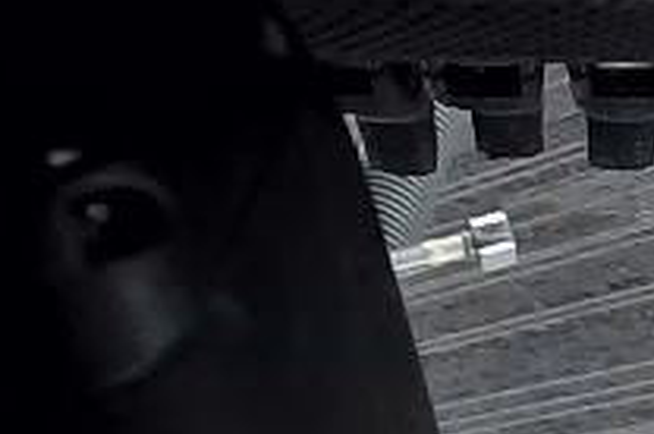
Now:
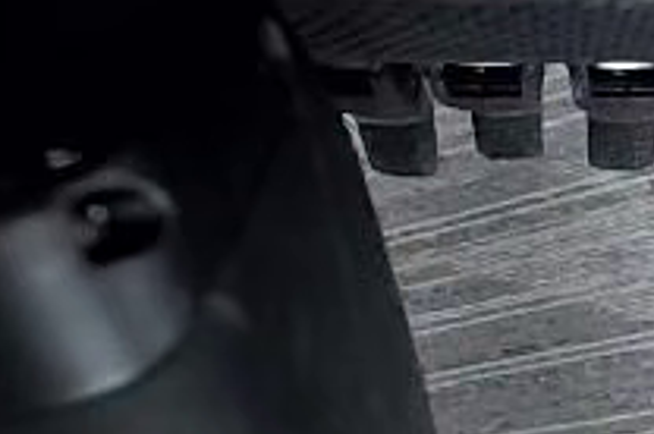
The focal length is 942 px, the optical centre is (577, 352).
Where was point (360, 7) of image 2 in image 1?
on the gripper
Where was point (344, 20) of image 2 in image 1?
on the gripper
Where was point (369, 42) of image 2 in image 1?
on the gripper
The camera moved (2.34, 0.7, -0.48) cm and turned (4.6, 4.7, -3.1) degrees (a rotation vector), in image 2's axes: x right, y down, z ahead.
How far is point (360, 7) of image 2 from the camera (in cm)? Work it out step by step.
Match in image 1: it moves with the camera, so can't triangulate
Depth by eye ≈ 6.3 cm
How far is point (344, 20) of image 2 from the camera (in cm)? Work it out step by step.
Match in image 1: it moves with the camera, so can't triangulate
Depth by eye ≈ 6.5 cm
